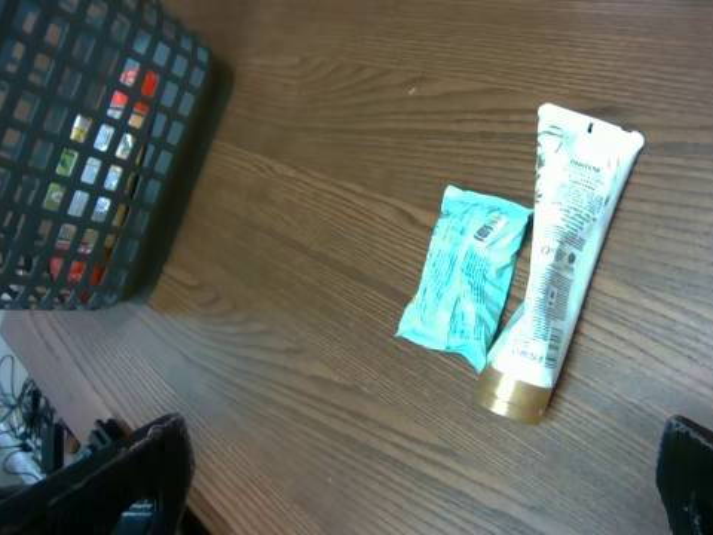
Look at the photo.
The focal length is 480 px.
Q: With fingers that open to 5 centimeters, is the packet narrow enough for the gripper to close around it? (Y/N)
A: N
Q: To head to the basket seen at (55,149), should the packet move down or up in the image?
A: up
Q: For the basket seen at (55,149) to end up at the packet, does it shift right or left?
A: right
